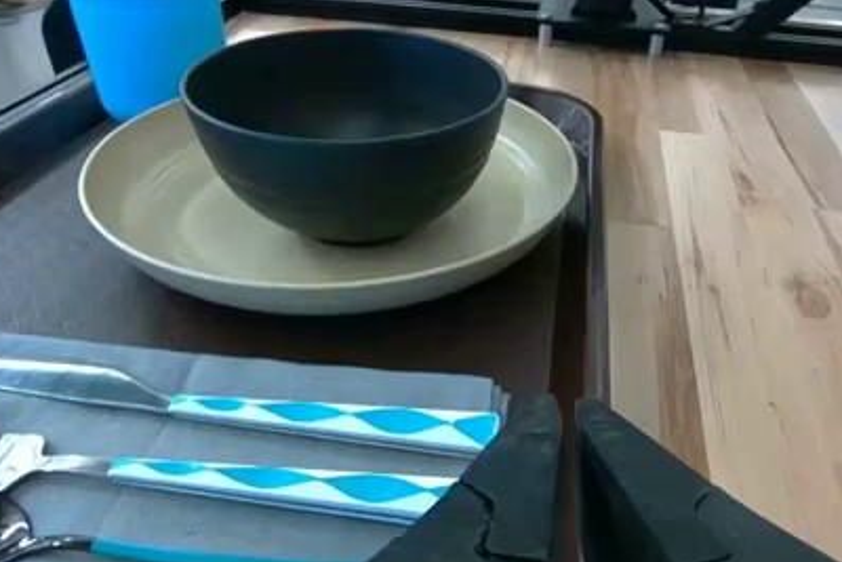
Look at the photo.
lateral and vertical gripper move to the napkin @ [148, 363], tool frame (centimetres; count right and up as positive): (-15.3, -5.3)
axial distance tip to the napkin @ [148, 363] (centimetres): 14.6
